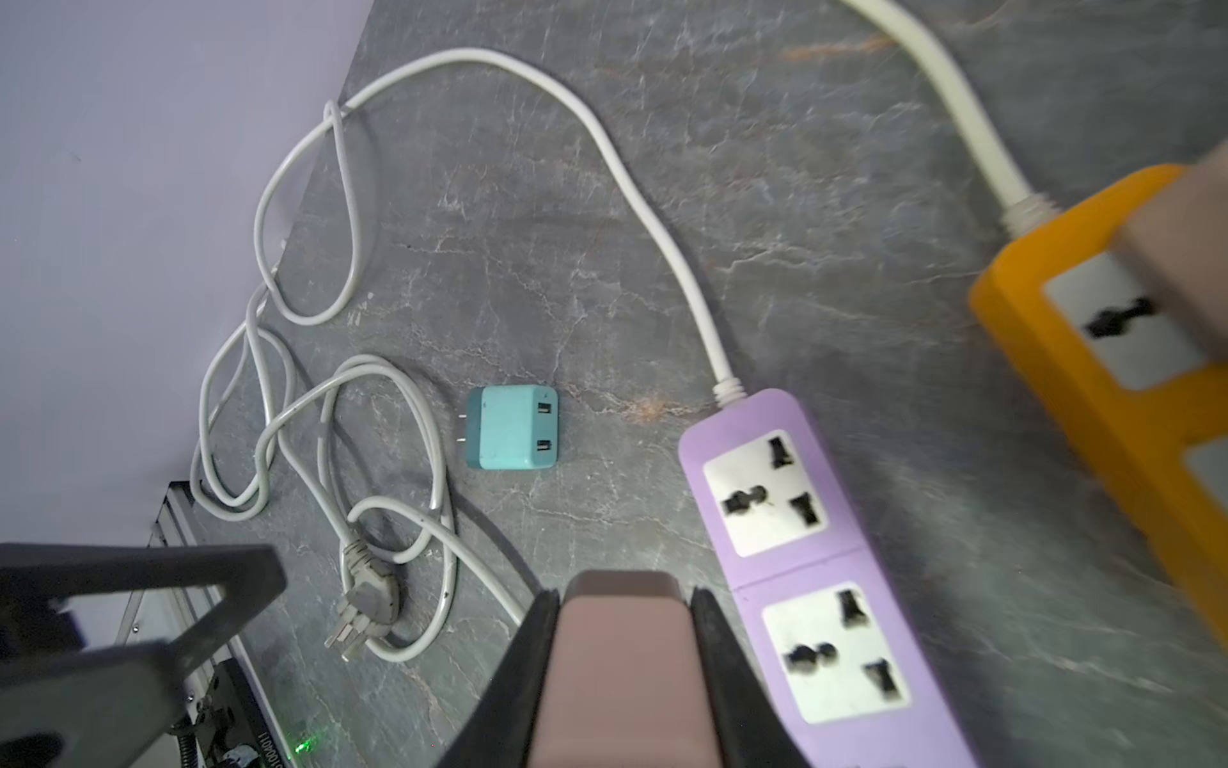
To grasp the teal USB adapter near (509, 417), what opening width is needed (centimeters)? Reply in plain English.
The teal USB adapter near (509, 417) is approximately 5.0 cm in width.
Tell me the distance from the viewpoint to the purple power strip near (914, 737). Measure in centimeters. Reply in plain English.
The purple power strip near (914, 737) lies at roughly 12.7 cm from the camera.
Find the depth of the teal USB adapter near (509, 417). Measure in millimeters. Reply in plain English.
The teal USB adapter near (509, 417) lies at roughly 223 mm from the camera.
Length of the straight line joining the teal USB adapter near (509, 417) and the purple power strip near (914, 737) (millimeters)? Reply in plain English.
From the teal USB adapter near (509, 417) to the purple power strip near (914, 737) it is 190 mm.
